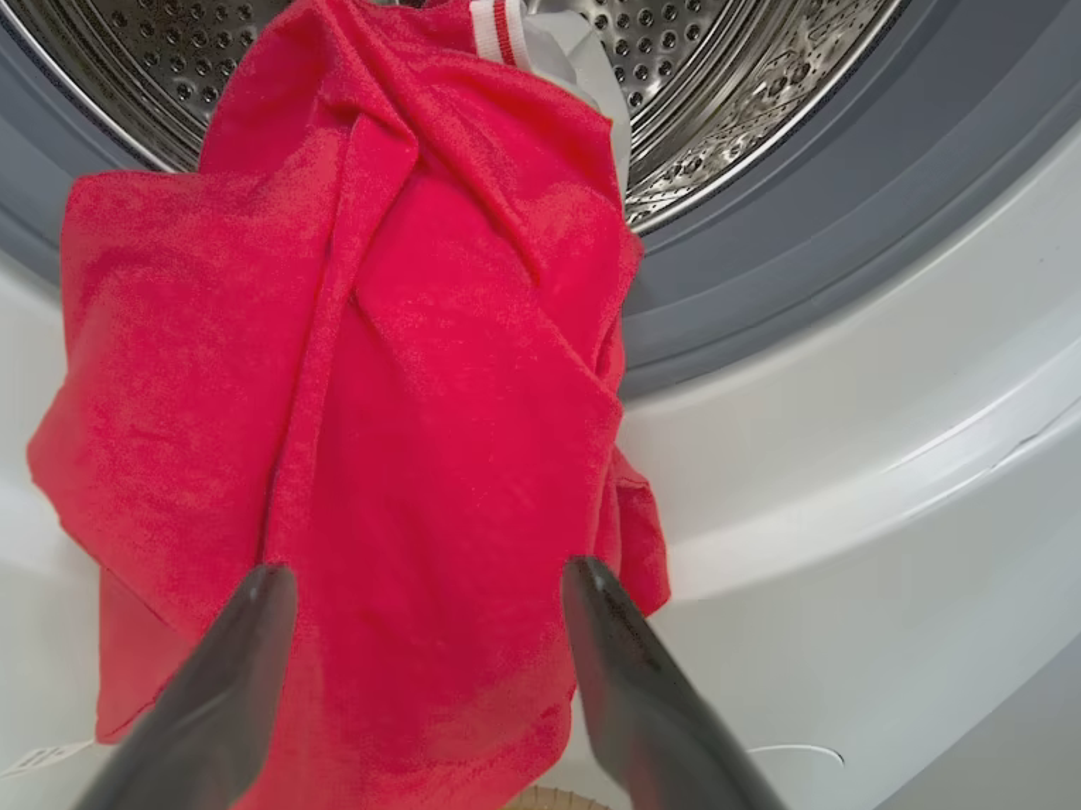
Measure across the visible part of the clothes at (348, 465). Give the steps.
Physical size ≈ 12.3 cm
Edges: (68, 535), (618, 398)
Size in the image = sqrt((618 - 68)^2 + (535 - 398)^2) = 567 px
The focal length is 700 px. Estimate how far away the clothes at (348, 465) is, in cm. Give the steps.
Distance = focal length * physical size / size in the image = 700 * 12.3 / 567 = 15.2 cm
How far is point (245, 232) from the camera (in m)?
0.148
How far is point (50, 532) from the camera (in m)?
0.195
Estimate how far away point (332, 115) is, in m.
0.162
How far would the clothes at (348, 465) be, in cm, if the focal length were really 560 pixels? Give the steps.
Distance = focal length * physical size / size in the image = 560 * 12.3 / 567 = 12.1 cm
